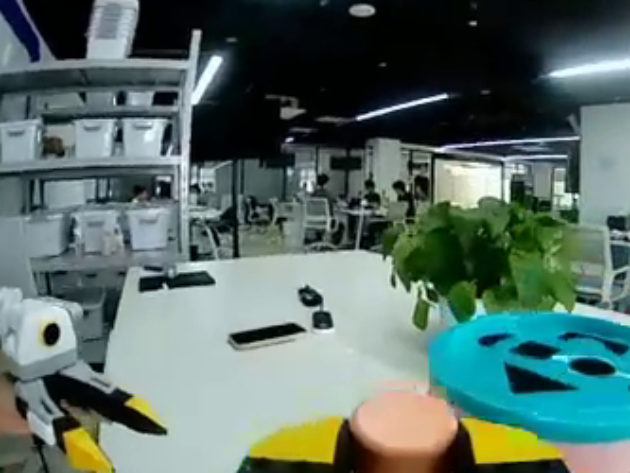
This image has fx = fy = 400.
For this image, is the surface at (311,237) less than 16 feet away from the camera? Write 1 for yes and 0 for no. 0
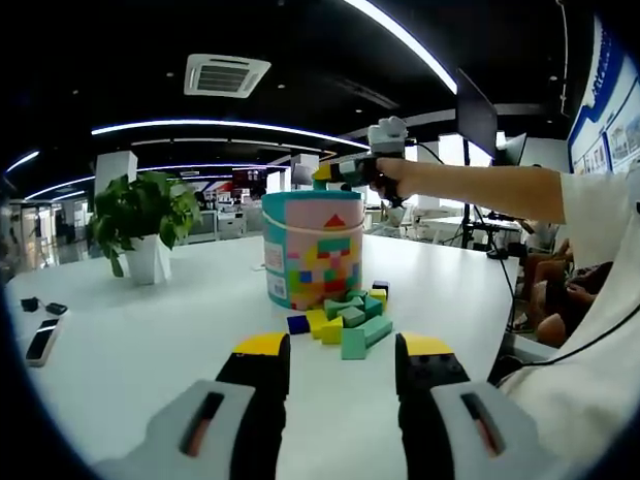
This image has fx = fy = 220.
For this image, is the surface at (370,381) less than 0.86 feet away from the camera? Write 1 for yes and 0 for no. 1
